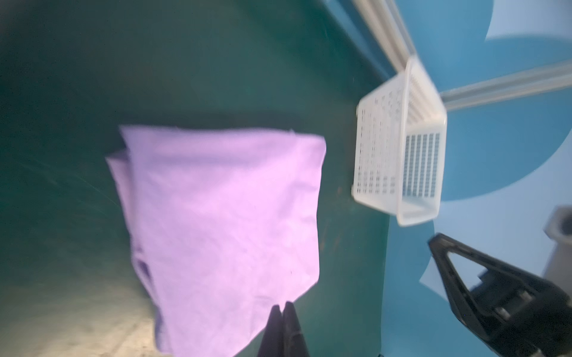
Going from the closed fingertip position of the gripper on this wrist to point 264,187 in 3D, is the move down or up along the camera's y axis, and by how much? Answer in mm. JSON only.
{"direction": "up", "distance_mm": 54}

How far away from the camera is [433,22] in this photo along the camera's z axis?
33.6 centimetres

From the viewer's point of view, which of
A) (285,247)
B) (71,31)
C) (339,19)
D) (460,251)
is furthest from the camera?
(339,19)

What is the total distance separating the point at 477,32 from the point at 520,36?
0.073m

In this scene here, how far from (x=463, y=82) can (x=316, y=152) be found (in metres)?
0.467

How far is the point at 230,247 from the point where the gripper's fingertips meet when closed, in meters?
0.130

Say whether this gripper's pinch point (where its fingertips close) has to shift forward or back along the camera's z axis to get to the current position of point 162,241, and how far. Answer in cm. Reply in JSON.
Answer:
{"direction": "forward", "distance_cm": 8.0}

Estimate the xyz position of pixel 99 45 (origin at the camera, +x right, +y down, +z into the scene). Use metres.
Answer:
(-0.140, -0.104, 0.152)

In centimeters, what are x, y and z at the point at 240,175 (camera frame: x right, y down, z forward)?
(-4.5, -1.5, 21.2)

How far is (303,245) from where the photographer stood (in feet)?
0.962

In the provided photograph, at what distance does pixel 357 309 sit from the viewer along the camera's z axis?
18.51 inches

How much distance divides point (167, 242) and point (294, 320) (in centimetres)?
14.4

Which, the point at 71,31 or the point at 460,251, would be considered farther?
the point at 460,251

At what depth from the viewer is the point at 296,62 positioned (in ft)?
0.954

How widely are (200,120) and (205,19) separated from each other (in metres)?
0.096

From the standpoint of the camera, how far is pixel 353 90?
399 mm

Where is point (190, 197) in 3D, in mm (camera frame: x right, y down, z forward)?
(-85, 6, 185)

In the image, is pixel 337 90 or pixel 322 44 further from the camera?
pixel 337 90

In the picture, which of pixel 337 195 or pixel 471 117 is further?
pixel 471 117

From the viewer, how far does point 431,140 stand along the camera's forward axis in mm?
528

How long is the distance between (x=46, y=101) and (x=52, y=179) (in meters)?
0.050

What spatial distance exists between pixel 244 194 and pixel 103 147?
0.121 m

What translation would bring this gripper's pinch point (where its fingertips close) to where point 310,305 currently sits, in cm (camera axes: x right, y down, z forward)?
(4.8, 13.5, 25.2)

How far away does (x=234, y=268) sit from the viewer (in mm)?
217

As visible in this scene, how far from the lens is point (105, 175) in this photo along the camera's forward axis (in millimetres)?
158

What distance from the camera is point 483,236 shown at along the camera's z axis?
1.577 ft

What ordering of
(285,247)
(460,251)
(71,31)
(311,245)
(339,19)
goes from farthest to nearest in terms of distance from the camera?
(339,19), (311,245), (285,247), (460,251), (71,31)
